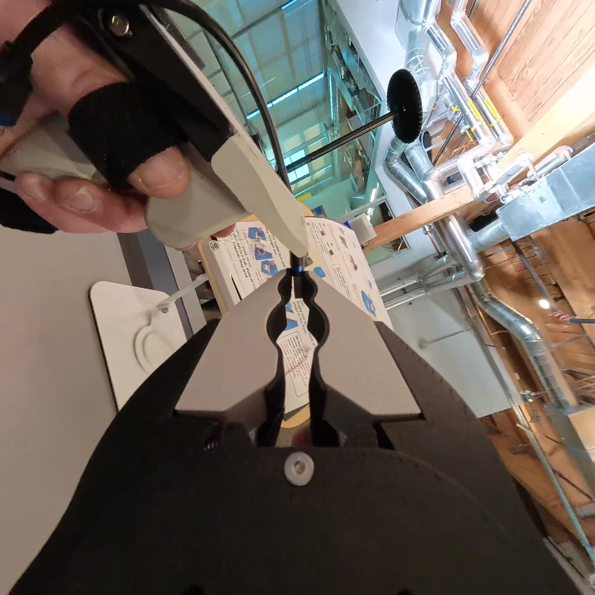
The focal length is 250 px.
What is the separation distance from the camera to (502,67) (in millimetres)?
2527

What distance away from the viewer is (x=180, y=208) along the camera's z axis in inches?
4.16

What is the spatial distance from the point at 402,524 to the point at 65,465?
33.1 cm

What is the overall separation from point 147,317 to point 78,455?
203 millimetres

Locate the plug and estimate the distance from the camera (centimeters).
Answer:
(297, 273), 13.0 centimeters

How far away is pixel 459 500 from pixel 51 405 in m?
0.34

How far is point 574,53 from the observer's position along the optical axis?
195.7 cm

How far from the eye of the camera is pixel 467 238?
8.802ft

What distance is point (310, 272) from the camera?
12.7 centimetres

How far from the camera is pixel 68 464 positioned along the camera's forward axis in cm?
24.0

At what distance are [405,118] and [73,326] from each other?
2.02m

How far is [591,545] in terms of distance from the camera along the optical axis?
3.35 m

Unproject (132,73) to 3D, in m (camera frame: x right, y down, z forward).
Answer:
(-0.054, -0.073, 0.081)

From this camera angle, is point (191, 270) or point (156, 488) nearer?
point (156, 488)

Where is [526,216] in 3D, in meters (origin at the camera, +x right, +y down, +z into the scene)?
(1.762, -0.621, 1.921)

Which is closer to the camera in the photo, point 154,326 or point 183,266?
point 154,326

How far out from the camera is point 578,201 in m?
1.52

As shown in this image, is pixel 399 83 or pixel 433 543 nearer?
pixel 433 543
